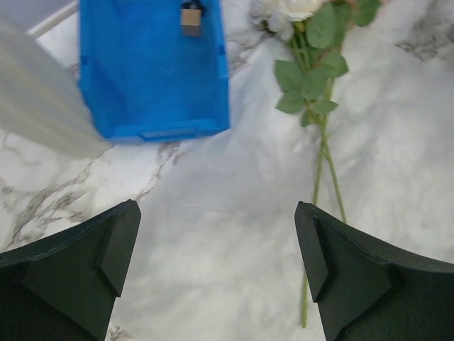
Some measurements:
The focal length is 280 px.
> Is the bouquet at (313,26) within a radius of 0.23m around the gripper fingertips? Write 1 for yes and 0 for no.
0
